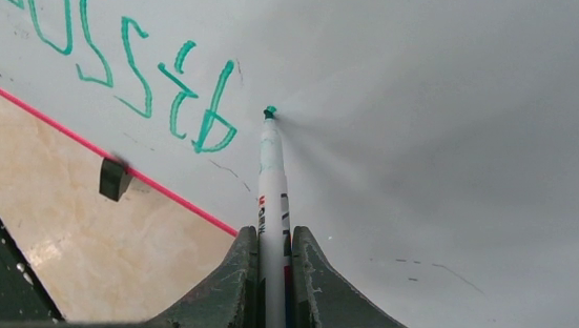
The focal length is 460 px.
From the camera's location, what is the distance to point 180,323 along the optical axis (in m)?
0.07

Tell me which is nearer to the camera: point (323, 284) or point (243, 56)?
point (323, 284)

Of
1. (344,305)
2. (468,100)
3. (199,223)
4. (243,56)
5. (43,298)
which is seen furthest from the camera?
(43,298)

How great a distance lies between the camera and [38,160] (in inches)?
12.35

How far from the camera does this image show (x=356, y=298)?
3.37 inches

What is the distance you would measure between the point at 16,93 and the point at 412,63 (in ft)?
0.79

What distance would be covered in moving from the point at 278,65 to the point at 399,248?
10.2 centimetres

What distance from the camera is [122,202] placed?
1.012 ft

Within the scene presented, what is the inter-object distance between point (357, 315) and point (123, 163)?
22.5 cm

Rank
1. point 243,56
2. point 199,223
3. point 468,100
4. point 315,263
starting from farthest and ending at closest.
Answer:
point 199,223
point 243,56
point 468,100
point 315,263

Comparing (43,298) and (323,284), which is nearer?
(323,284)

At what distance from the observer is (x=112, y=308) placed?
31.7cm

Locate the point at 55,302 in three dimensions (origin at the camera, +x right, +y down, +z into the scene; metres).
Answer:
(-0.169, 0.100, 0.323)

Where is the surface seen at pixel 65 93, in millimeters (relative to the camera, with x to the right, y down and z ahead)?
(-121, -38, 245)

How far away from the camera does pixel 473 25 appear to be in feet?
0.40

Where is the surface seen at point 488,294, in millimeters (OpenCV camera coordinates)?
(89, 59, 202)

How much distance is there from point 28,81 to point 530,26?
0.25 m

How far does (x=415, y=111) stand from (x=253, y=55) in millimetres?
61

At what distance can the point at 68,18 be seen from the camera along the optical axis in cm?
20.1

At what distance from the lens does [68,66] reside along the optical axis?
0.744 ft

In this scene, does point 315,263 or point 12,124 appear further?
point 12,124

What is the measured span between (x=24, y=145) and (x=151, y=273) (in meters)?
0.12

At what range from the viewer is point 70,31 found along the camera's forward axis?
206 millimetres
